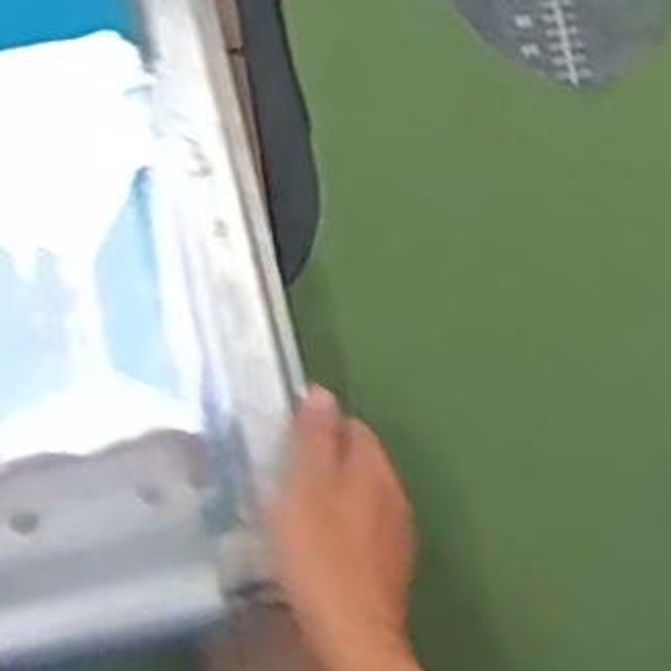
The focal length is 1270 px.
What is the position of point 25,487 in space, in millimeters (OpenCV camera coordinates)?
(-148, 73, 603)

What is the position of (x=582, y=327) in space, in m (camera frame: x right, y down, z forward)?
(0.139, -0.005, 0.724)

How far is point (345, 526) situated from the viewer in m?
0.567

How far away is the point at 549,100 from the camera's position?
0.772 meters

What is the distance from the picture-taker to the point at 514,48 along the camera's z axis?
782 mm

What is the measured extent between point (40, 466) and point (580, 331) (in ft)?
1.012

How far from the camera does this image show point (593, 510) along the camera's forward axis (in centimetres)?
70.4

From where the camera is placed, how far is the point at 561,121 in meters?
0.768

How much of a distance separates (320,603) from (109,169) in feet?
0.903

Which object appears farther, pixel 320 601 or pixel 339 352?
pixel 339 352

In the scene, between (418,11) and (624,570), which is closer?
(624,570)

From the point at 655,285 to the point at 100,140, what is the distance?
0.324m

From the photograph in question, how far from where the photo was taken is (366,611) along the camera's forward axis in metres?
0.553

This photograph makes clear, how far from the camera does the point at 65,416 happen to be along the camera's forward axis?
2.099ft

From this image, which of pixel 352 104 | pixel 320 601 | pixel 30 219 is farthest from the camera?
pixel 352 104

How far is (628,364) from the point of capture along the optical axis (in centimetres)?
71.9

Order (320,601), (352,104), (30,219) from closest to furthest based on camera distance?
1. (320,601)
2. (30,219)
3. (352,104)

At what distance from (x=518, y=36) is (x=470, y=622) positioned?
35.2cm

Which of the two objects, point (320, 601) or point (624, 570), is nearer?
point (320, 601)

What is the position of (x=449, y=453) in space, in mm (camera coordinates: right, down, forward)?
(63, 65, 710)

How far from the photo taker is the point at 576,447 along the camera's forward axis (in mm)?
709

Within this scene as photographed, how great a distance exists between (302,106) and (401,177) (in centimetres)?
7.3

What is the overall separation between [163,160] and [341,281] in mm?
122
